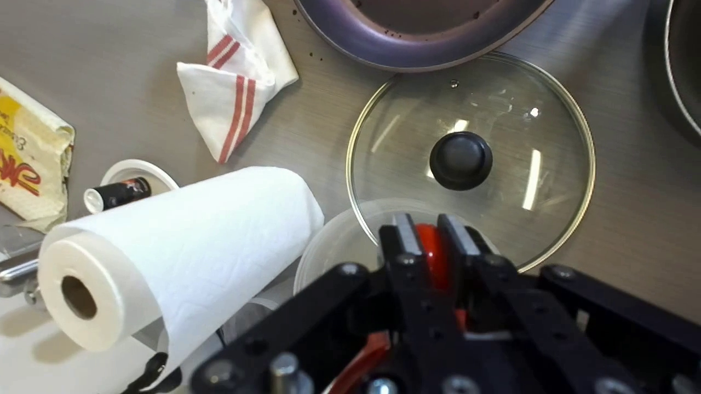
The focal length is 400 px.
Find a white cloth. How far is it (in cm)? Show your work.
Location: (230, 85)
Opposite edges: (185, 94), (286, 49)
Size in pixels = √((286 - 185)² + (94 - 49)²) = 111 px
Real size ≈ 14.3 cm
Distance = focal length × real size / size in pixels = 400 × 14.3 / 111 = 51.5 cm
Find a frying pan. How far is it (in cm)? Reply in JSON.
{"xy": [407, 36], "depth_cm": 45.7}
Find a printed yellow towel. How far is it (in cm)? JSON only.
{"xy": [37, 137], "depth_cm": 77.5}
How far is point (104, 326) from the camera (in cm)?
31.7
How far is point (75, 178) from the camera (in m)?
0.78
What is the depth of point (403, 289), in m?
0.11
